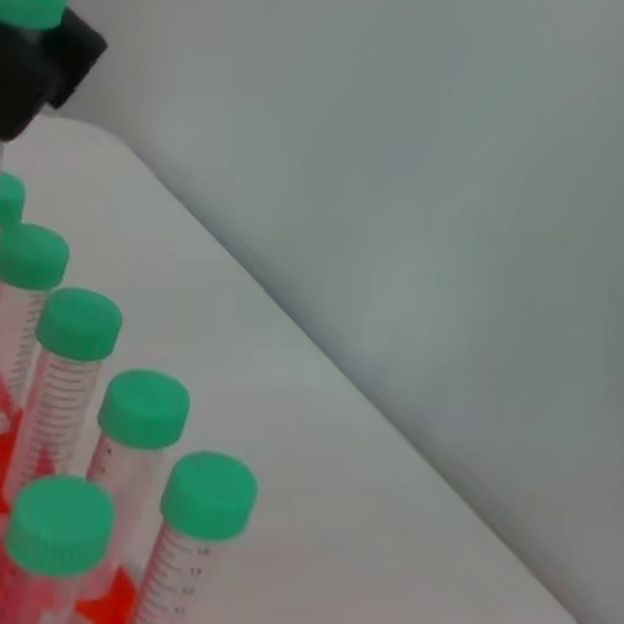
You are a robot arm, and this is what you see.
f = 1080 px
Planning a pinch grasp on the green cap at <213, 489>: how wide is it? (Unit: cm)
2.1 centimeters
